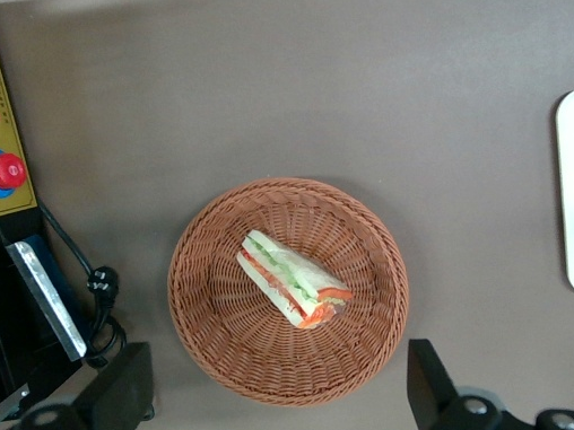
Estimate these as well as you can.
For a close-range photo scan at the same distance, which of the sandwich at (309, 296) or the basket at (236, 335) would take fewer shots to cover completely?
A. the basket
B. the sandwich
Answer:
B.
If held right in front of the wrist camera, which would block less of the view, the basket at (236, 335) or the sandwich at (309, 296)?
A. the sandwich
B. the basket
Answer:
A.
